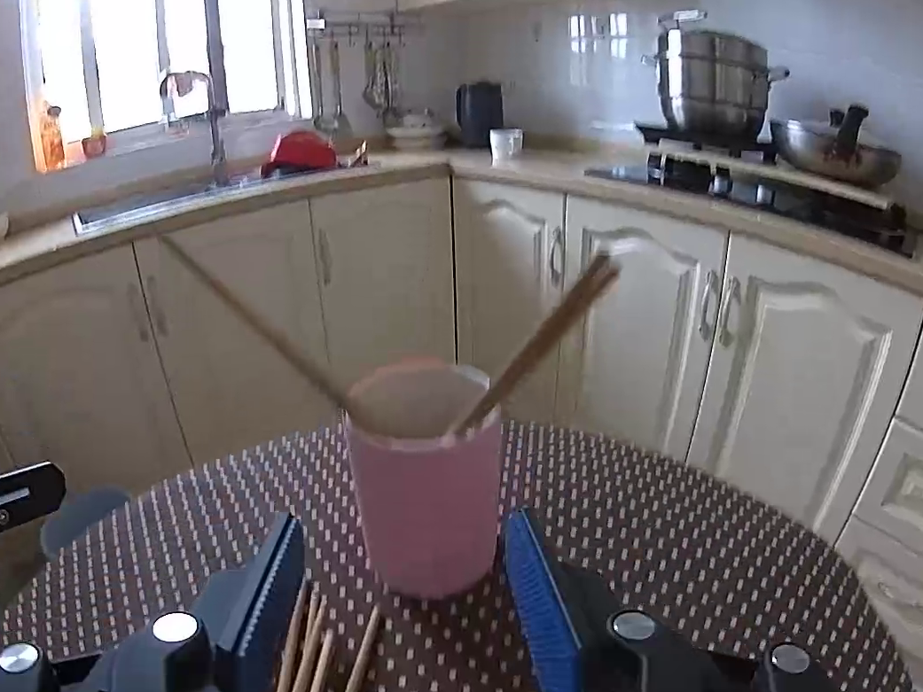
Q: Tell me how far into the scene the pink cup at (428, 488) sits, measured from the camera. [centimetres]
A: 25.6 centimetres
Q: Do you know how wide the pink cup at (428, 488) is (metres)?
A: 0.074 metres
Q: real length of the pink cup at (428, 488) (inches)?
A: 5.3 inches
